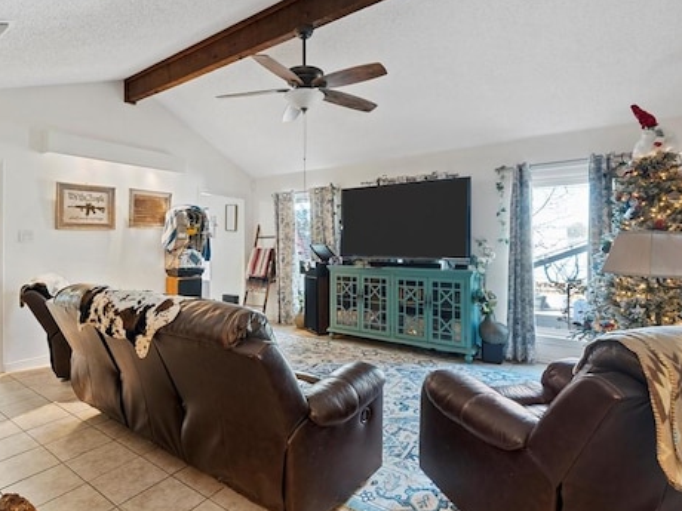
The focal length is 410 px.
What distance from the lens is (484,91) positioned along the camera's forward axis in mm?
4022

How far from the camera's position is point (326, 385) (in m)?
1.87

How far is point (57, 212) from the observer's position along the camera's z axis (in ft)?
13.4

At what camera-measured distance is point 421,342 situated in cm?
484

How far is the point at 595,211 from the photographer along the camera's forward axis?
4241 mm

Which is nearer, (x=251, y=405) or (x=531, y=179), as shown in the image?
(x=251, y=405)

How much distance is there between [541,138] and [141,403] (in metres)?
4.49

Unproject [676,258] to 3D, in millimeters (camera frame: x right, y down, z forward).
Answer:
(1644, 7, 2251)

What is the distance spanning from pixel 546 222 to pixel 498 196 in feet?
1.84

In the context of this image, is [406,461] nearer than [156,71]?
Yes

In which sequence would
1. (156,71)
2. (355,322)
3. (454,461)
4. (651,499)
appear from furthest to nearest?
(355,322), (156,71), (454,461), (651,499)

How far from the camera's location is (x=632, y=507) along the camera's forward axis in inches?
59.9

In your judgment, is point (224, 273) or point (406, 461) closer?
point (406, 461)

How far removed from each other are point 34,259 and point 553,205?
5.52 m

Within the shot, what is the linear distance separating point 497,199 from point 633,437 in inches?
147

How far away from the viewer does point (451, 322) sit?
466 cm

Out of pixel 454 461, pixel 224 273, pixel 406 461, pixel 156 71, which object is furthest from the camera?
pixel 224 273

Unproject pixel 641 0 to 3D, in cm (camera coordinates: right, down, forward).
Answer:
(193, -167, 286)

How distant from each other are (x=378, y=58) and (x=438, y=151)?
1.71 m

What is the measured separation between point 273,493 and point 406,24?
3368 mm

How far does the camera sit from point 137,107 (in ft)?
15.8

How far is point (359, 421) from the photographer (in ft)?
6.59

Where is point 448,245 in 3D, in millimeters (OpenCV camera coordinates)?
(1168, -126, 4764)
